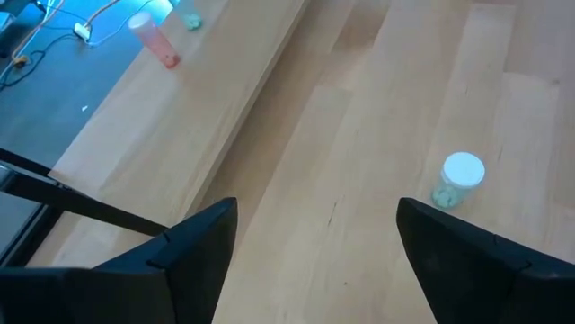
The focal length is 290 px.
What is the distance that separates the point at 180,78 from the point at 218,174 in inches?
4.95

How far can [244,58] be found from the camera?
336mm

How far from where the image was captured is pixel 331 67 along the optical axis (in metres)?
0.356

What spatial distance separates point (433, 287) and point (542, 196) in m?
0.231

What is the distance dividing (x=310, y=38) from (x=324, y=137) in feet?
0.513

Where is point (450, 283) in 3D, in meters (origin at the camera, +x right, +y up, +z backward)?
(0.042, -0.031, -0.076)

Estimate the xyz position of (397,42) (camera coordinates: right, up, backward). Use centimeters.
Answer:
(13.0, 14.7, -34.8)

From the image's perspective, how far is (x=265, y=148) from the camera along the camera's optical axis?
0.329 metres

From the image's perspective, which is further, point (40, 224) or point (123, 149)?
point (40, 224)

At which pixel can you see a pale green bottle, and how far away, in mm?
(458,180), 204 mm

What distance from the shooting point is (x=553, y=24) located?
0.308 metres

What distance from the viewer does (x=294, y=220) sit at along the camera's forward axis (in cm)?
28.4

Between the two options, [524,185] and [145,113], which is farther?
[145,113]

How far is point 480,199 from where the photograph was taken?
251 millimetres

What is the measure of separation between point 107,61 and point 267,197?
2.172 metres

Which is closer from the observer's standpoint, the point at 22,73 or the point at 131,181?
the point at 131,181

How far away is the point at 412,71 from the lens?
1.066 feet

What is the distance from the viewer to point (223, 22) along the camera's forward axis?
1.230ft
